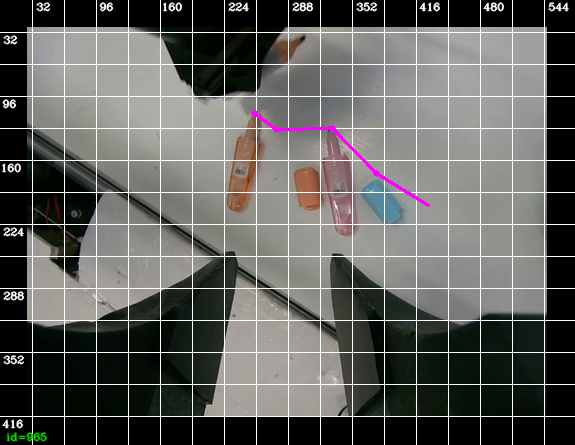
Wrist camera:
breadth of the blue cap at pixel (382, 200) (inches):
1.0
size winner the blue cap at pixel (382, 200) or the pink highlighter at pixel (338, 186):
pink highlighter
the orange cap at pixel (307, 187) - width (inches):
1.0
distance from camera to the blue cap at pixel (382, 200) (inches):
12.4
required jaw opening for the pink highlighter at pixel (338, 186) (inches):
1.1
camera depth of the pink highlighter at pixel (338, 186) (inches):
12.9
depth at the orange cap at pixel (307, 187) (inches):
13.2
